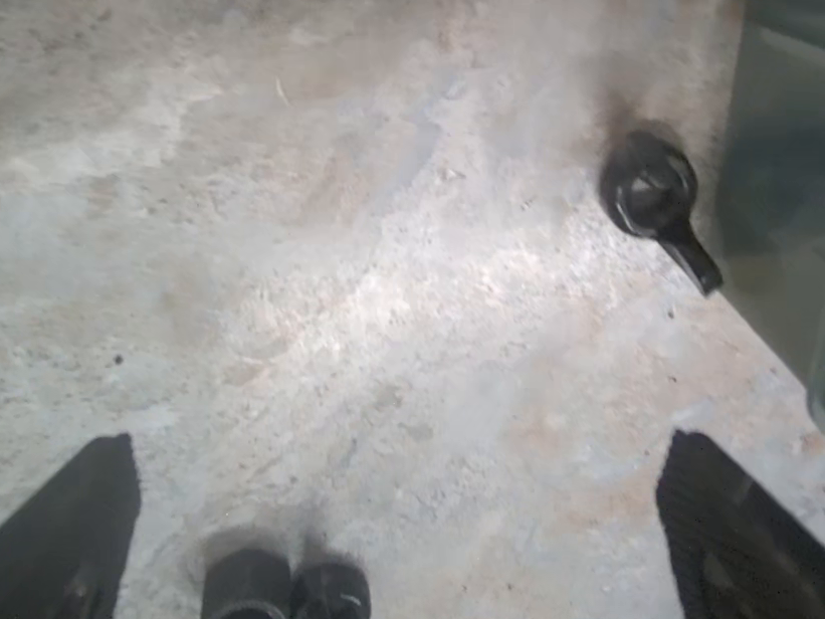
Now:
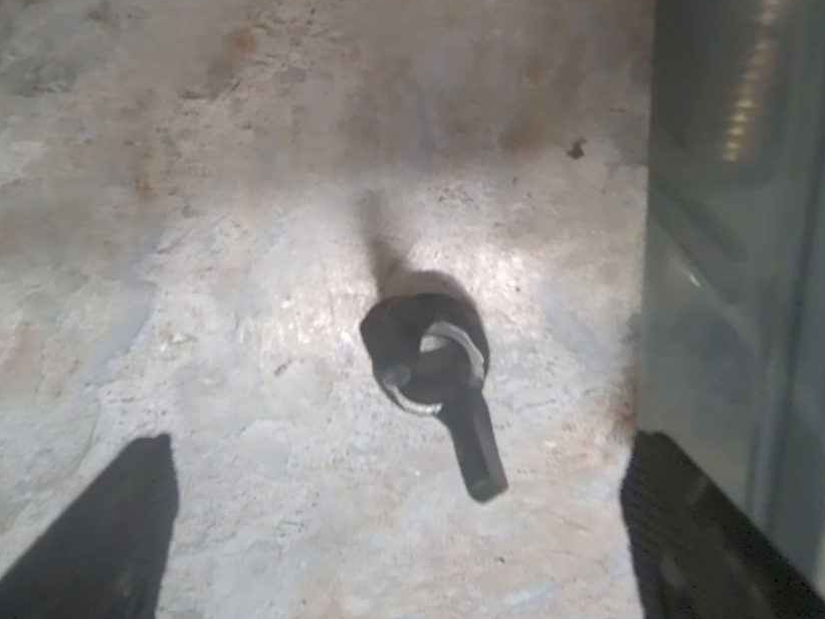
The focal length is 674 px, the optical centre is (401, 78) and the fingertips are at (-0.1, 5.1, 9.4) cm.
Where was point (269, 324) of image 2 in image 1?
[524, 163]
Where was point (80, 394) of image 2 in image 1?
[366, 223]
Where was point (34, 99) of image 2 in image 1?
out of view
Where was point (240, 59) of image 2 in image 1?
out of view
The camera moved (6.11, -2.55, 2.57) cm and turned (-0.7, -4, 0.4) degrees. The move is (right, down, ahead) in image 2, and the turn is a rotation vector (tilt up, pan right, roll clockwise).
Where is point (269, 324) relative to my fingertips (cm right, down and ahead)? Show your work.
Match in image 1: (524, 163)
Lens distortion: small
With the camera's turn undone = (524, 163) rotated by (0.7, 4, -0.4) degrees = (574, 155)
Parallax in x = 574 - 269 = 305 px
Pixels from centre = 574 - 401 = 173 px
Depth = (focal length * move right - pixels from centre * move ahead) / parallax = (674 * 6.11 - 173 * 2.57) / 305 = (4118.14 - 444.61) / 305 = 3673.53 / 305 = 12.0 cm
Right of the camera ≈ -2.4 cm
Down from the camera ≈ 4.1 cm
From the fingertips = (right, down, depth) - fingertips = (-2.4, 4.1, 12.0) - (-0.1, 5.1, 9.4) = (-2.3, -1.0, 2.6) cm
If I closed now, would that point be between the fingertips? no
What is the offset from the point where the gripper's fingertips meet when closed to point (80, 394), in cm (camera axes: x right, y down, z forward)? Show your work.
Match in image 1: (366, 223)
Lens distortion: small
With the camera's turn undone = (366, 223) rotated by (0.7, 4, -0.4) degrees = (414, 214)
Parallax in x = 414 - 80 = 334 px
Pixels from centre = 414 - 401 = 13 px
Depth = (focal length * move right - pixels from centre * move ahead) / parallax = (674 * 6.11 - 13 * 2.57) / 334 = (4118.14 - 33.41) / 334 = 4084.73 / 334 = 12.2 cm
Right of the camera ≈ -5.8 cm
Down from the camera ≈ 5.3 cm
From the fingertips = (right, down, depth) - fingertips = (-5.8, 5.3, 12.2) - (-0.1, 5.1, 9.4) = (-5.7, 0.2, 2.8) cm
If I closed now, would that point be between the fingertips? no
